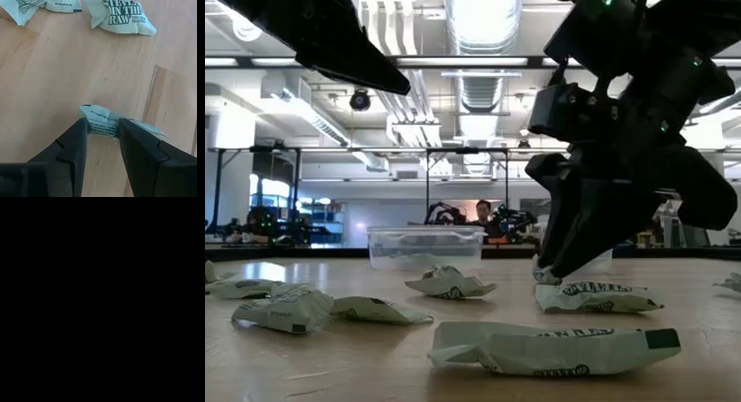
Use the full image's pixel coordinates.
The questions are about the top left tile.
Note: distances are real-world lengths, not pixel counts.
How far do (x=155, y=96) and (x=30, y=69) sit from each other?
9.0cm

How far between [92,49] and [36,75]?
4.3cm

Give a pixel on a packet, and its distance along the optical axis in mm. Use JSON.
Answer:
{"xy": [103, 125], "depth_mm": 106}

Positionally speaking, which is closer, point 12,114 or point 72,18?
point 12,114

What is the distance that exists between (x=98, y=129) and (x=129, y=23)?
0.078m

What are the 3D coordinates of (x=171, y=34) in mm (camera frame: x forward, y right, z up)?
(149, 60, 53)

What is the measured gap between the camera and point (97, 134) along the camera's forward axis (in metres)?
0.107

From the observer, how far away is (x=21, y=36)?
0.116 metres

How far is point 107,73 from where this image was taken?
0.127 metres

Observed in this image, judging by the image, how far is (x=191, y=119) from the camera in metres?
0.138

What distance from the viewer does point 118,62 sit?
13.1 cm

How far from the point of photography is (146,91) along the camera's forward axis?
0.132 meters

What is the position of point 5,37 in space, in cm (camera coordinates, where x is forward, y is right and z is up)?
(11.4, -6.1, 4.0)

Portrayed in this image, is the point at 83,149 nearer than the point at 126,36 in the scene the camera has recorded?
Yes

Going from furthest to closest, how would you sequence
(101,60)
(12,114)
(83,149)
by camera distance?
(101,60) > (12,114) > (83,149)

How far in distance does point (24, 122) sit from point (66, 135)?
0.134 ft

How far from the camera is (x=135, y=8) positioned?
12.9 centimetres

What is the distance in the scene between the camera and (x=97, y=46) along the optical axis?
0.424ft
